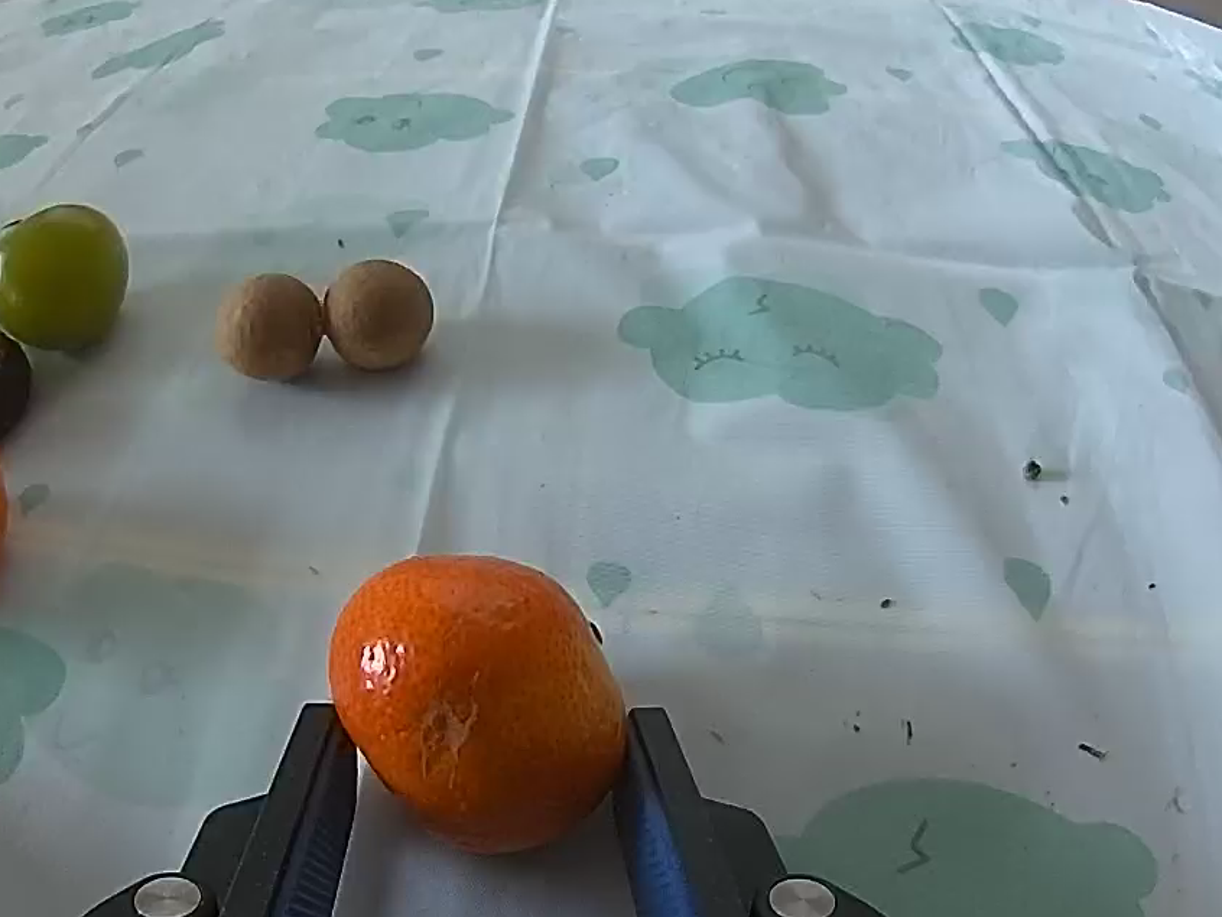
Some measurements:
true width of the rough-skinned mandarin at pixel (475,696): 0.031 metres
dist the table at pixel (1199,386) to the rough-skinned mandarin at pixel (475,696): 0.192 metres
